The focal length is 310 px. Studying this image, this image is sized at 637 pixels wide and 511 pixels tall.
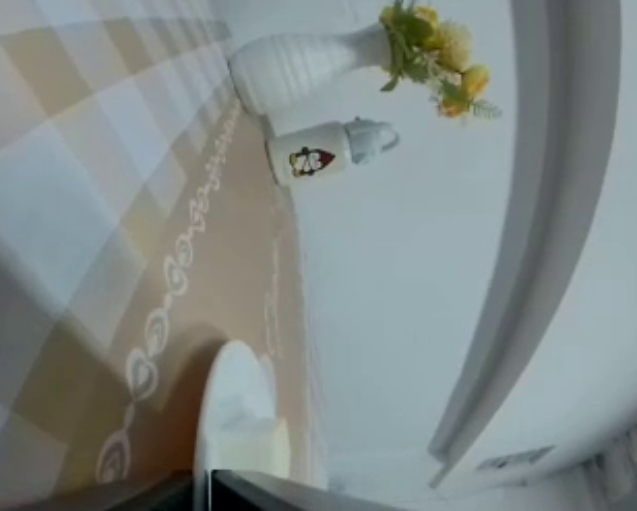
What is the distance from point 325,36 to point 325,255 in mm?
577

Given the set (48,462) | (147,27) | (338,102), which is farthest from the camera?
(338,102)

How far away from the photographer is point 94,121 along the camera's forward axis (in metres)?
0.091

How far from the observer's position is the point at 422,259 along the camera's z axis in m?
0.946

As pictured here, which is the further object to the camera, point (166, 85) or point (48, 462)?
point (166, 85)

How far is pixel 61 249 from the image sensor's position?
0.065 m

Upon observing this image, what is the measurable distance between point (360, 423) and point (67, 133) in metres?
1.745

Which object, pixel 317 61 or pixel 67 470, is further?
pixel 317 61

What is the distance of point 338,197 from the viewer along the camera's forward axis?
803mm

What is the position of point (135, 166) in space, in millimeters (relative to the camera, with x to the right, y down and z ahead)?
(-71, -40, 113)

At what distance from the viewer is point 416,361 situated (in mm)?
1239

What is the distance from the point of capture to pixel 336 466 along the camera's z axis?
1.938m

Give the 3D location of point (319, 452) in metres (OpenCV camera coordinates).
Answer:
(0.021, 0.336, 0.494)

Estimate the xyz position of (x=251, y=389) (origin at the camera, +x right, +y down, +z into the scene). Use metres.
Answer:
(-0.035, 0.077, 0.166)

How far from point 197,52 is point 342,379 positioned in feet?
4.087

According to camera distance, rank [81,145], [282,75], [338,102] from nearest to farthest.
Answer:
[81,145] → [282,75] → [338,102]

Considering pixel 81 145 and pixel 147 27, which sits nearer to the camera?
pixel 81 145

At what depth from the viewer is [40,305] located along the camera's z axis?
5.4 centimetres

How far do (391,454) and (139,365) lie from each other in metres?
2.211

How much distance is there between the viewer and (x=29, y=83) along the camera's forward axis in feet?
0.203

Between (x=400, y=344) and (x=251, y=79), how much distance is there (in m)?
1.028

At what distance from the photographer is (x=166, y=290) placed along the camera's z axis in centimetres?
11.6

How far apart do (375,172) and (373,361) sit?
0.736m
